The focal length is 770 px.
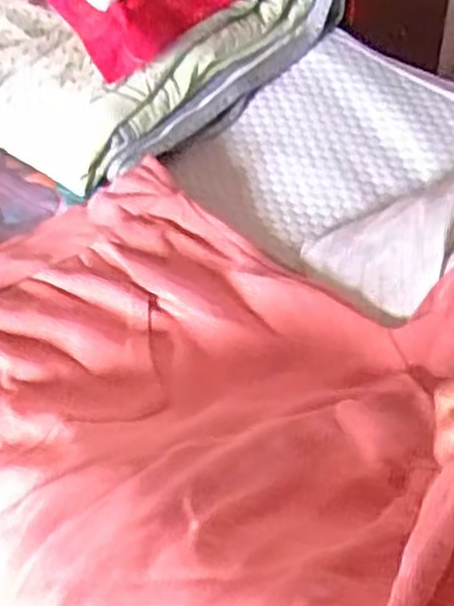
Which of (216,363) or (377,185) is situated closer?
(216,363)

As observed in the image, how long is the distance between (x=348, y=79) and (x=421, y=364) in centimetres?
39.2

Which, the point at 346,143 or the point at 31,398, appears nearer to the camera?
the point at 31,398

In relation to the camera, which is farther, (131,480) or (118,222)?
(118,222)

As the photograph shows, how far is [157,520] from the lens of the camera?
43.0 centimetres

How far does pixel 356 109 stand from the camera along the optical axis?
2.671 feet

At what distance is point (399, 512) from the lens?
1.516ft

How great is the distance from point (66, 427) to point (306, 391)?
0.596 feet

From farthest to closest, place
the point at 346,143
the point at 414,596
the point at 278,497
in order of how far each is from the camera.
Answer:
the point at 346,143 > the point at 278,497 > the point at 414,596

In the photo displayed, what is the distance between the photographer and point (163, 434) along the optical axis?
579 mm

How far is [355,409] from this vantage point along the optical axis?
528mm

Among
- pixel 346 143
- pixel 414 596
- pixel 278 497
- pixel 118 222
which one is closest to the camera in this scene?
pixel 414 596

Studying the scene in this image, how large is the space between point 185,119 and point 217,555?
49.6 cm

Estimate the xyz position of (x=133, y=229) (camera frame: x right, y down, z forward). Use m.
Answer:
(-0.086, -0.067, 0.713)

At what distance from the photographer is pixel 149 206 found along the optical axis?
719mm

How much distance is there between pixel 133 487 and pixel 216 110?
1.548 feet

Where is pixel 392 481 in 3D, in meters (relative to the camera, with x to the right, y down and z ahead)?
(0.106, 0.115, 0.487)

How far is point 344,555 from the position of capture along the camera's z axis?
42.6 cm

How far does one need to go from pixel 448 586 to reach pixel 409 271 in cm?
25.5

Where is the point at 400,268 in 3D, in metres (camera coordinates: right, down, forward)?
(0.138, -0.026, 0.618)

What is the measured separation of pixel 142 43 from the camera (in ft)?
2.443

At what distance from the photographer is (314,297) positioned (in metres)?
0.624

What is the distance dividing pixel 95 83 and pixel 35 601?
1.655ft
